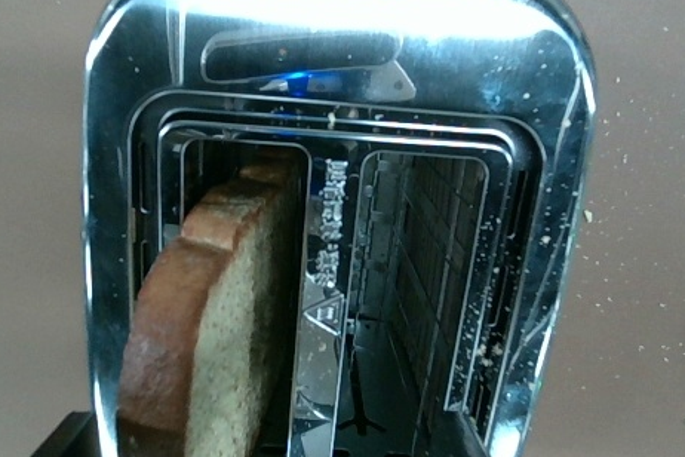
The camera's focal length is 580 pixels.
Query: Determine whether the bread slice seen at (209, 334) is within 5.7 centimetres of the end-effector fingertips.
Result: Yes.
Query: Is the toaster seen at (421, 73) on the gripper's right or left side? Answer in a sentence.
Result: Measured against the claw, the toaster seen at (421, 73) lies right.
